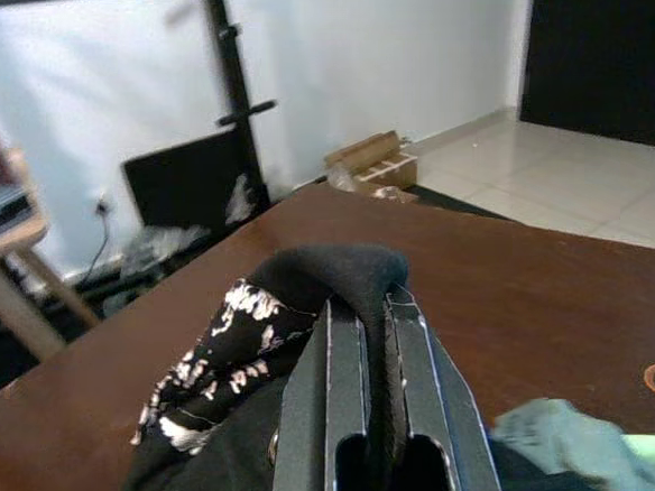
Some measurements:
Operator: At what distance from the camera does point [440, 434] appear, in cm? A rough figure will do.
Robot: Roughly 7 centimetres from the viewpoint.
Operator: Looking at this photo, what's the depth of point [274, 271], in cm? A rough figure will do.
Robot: I'd say 12 centimetres.
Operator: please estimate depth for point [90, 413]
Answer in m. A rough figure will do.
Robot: Looks like 0.41 metres.
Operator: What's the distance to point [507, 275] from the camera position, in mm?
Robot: Its depth is about 501 millimetres.
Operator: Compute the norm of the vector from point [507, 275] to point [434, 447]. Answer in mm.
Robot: approx 474 millimetres
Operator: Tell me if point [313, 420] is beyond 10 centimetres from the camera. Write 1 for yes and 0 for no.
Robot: 0
